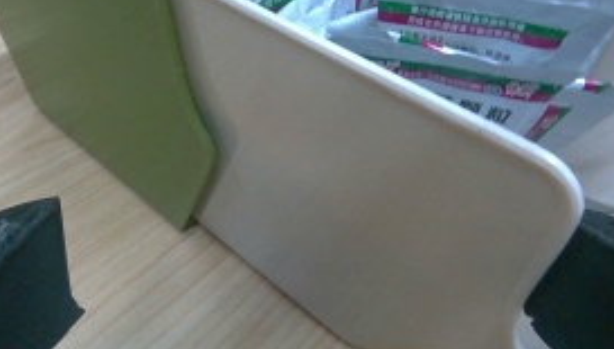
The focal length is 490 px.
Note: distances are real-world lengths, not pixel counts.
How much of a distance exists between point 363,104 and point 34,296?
62mm

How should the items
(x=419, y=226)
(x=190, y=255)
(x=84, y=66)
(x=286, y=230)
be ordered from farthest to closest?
(x=190, y=255), (x=84, y=66), (x=286, y=230), (x=419, y=226)

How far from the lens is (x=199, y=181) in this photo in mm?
153

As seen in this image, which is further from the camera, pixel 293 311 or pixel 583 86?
pixel 293 311

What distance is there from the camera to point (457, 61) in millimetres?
158

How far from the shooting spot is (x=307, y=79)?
3.48 inches

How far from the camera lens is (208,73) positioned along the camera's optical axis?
119 mm

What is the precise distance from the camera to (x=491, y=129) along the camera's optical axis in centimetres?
7.3

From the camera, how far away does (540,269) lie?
0.08m

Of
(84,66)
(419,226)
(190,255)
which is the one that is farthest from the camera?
(190,255)

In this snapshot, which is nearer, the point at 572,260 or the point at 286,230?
the point at 572,260

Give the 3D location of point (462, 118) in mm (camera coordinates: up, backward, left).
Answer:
(8, -74, -22)

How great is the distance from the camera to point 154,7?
0.374 feet

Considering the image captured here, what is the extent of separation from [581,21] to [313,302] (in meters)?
0.12

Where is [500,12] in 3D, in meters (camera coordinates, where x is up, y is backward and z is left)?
(0.053, -0.172, -0.063)

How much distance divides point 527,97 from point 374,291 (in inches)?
3.17

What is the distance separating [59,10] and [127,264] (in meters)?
0.10

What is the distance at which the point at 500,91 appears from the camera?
160 millimetres

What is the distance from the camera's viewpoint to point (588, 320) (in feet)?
0.25

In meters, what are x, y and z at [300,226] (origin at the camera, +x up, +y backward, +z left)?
(-0.014, -0.131, 0.002)

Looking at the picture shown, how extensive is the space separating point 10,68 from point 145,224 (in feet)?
0.49

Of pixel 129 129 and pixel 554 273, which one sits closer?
pixel 554 273

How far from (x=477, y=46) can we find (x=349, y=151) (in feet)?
0.34
